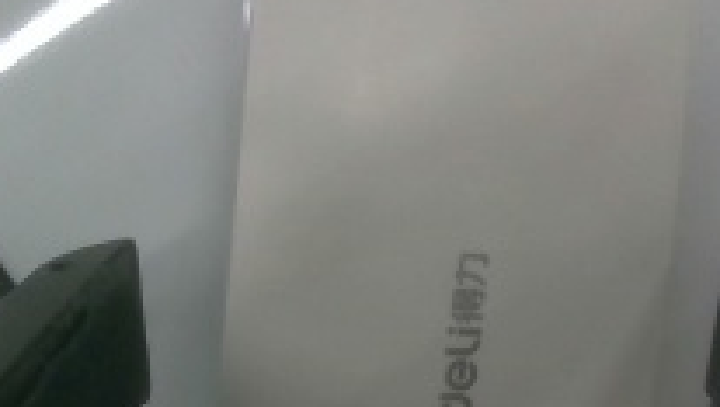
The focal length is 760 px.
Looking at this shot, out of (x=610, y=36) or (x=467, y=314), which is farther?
(x=610, y=36)

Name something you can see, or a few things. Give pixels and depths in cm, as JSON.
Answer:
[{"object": "white eraser", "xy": [443, 248], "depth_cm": 8.5}]

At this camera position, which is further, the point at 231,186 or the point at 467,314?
the point at 231,186

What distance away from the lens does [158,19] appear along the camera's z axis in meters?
0.116

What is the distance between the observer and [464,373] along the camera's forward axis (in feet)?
0.284

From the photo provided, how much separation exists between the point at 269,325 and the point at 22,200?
0.150ft

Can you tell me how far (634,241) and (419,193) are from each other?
3.7 centimetres

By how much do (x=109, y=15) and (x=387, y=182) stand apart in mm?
57

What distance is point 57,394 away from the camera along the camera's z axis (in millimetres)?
72

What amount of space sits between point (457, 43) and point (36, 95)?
63mm

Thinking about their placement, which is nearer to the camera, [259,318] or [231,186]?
[259,318]

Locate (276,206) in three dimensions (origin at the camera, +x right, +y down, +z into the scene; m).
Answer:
(-0.010, 0.000, 0.089)

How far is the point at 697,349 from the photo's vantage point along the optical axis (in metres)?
0.137

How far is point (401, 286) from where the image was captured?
8.6cm

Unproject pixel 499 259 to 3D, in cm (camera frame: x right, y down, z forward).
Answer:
(1.6, 0.6, 8.6)

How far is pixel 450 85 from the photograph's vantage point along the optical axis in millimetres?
102

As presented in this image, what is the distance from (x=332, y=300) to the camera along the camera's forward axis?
0.312ft

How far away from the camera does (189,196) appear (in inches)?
4.65
